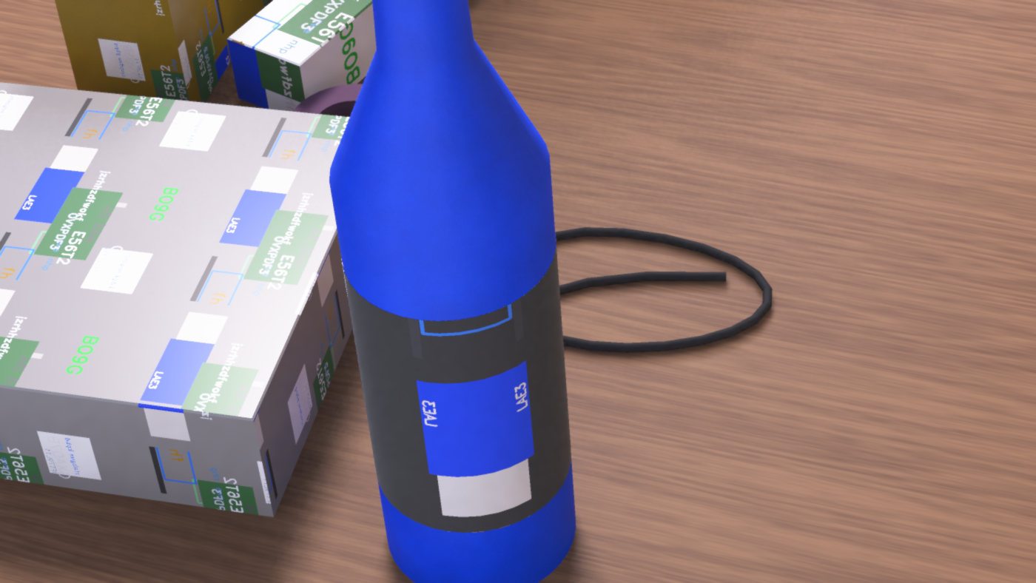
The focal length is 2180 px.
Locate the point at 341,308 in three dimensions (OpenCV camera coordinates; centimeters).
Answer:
(-7.6, 0.7, 94.1)

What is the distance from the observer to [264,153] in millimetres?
964

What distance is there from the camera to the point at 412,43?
2.271 ft

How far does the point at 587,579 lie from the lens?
0.850 metres

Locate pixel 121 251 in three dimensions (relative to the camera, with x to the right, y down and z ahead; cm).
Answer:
(-16.8, -1.7, 92.2)

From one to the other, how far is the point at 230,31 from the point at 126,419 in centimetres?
30.4

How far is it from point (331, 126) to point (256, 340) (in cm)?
13.7

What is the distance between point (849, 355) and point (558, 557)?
0.166 meters

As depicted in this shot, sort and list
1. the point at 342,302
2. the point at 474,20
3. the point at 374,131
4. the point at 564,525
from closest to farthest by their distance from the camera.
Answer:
the point at 374,131, the point at 564,525, the point at 342,302, the point at 474,20

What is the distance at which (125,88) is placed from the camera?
1075 millimetres

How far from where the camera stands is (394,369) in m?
0.768

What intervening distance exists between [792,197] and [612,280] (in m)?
0.100

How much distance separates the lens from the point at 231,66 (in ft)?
3.641

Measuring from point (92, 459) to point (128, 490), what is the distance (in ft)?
0.068

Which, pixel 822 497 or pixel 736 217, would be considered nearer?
pixel 822 497

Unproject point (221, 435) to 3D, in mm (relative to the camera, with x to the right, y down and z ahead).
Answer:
(-116, 56, 855)

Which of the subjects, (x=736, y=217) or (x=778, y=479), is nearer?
(x=778, y=479)

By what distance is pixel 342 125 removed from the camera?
97.5cm

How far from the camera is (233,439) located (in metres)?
0.855

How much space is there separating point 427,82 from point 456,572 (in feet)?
0.723

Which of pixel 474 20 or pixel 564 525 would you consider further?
pixel 474 20

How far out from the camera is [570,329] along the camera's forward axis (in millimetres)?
953

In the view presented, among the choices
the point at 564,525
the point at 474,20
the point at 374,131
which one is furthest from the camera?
the point at 474,20
